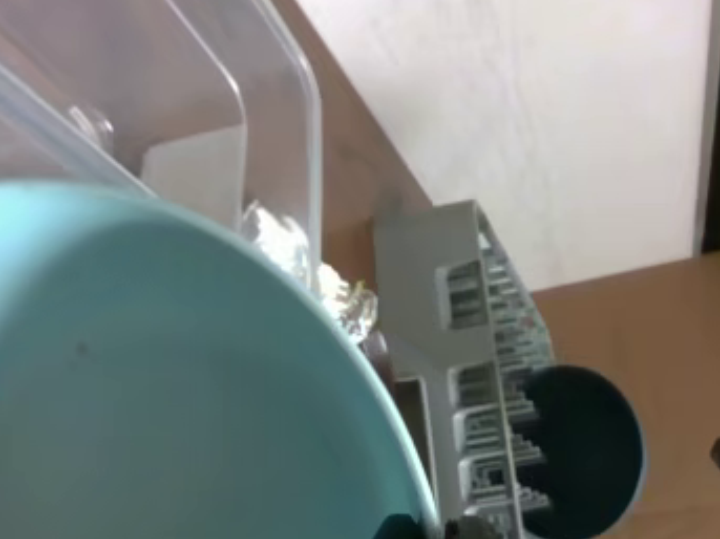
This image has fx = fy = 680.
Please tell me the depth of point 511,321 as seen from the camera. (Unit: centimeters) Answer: About 82.0 cm
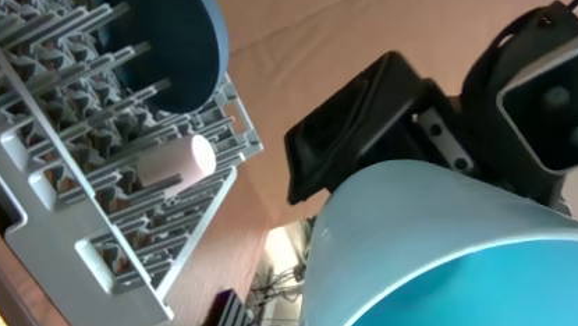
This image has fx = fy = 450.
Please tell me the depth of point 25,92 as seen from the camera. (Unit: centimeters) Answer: About 36.9 cm
